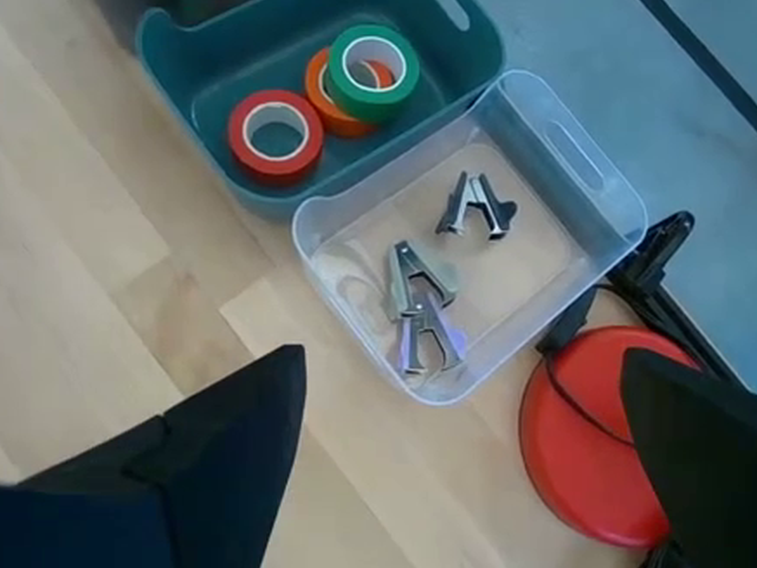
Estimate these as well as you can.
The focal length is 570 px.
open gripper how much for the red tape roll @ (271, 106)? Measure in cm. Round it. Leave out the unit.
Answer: 6
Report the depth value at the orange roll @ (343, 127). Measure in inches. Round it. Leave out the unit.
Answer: 16
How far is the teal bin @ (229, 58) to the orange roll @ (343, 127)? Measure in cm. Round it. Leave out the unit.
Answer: 9
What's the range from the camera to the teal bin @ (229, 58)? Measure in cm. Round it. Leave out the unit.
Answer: 39
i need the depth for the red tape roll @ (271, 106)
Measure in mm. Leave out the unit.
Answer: 379
